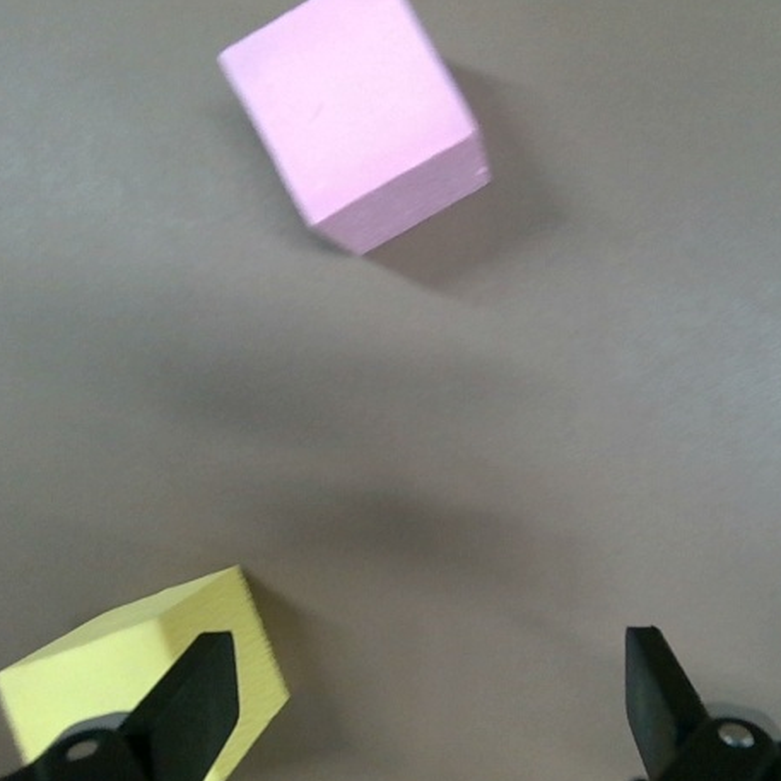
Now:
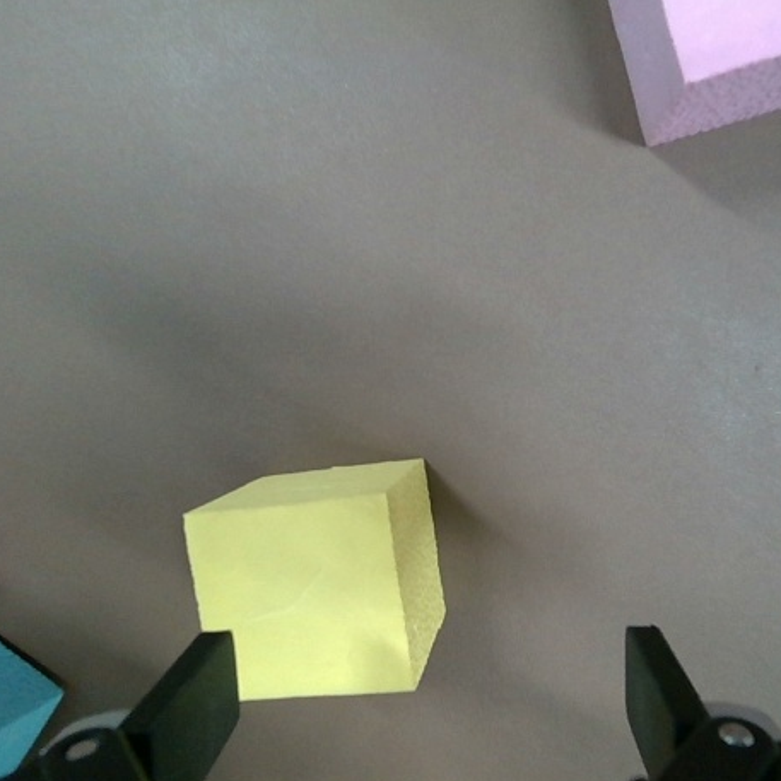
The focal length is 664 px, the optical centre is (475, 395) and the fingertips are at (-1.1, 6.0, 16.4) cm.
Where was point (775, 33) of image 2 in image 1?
[372, 169]
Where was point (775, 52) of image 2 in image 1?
[377, 184]
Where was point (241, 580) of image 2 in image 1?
[52, 722]
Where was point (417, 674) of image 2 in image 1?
[226, 769]
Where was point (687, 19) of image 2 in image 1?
[302, 174]
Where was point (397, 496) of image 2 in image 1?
[181, 614]
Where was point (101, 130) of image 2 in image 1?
out of view
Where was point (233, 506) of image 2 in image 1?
[37, 657]
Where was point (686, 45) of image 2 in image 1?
[306, 194]
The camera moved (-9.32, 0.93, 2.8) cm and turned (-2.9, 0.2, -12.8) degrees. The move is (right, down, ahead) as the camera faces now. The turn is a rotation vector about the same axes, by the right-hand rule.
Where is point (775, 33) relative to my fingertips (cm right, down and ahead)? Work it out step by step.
Same point in image 1: (372, 169)
Lens distortion: small
With the camera's turn undone = (372, 169) rotated by (2.9, -0.2, 12.8) degrees = (425, 113)
Parallax in x = 425 - 775 = -350 px
Pixels from centre = 425 - 475 = -50 px
Depth = (focal length × move right - pixels from centre × move ahead) / parallax = (664 × (-9.32) - (-50) × 2.8) / (-350) = (-6188.48 - (-140)) / (-350) = -6048.48 / (-350) = 17.3 cm
Right of the camera ≈ 7.9 cm
Down from the camera ≈ -9.6 cm
From the fingertips = (right, down, depth) - fingertips = (7.9, -9.6, 17.3) - (-1.1, 6.0, 16.4) = (9.0, -15.6, 0.9) cm
Would closing now pinch that exact spot? no
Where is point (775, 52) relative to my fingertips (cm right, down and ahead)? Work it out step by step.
Same point in image 1: (377, 184)
Lens distortion: small
With the camera's turn undone = (377, 184) rotated by (2.9, -0.2, 12.8) degrees = (427, 129)
Parallax in x = 427 - 775 = -348 px
Pixels from centre = 427 - 475 = -48 px
Depth = (focal length × move right - pixels from centre × move ahead) / parallax = (664 × (-9.32) - (-48) × 2.8) / (-348) = (-6188.48 - (-134.4)) / (-348) = -6054.08 / (-348) = 17.4 cm
Right of the camera ≈ 8.0 cm
Down from the camera ≈ -9.1 cm
From the fingertips = (right, down, depth) - fingertips = (8.0, -9.1, 17.4) - (-1.1, 6.0, 16.4) = (9.1, -15.1, 1.0) cm
Would closing now pinch that exact spot? no
